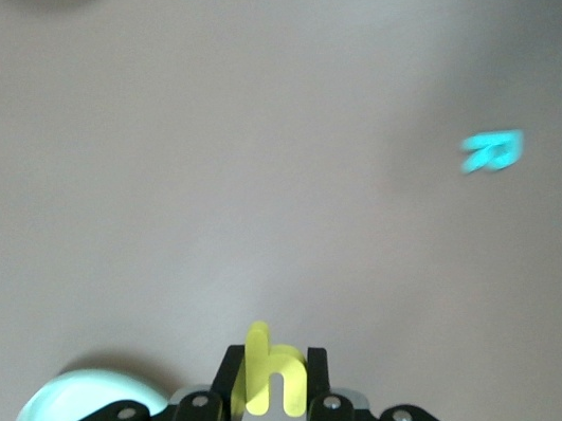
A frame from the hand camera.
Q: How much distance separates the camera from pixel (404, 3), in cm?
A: 30
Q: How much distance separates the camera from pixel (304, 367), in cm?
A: 16
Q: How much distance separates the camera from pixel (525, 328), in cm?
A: 32
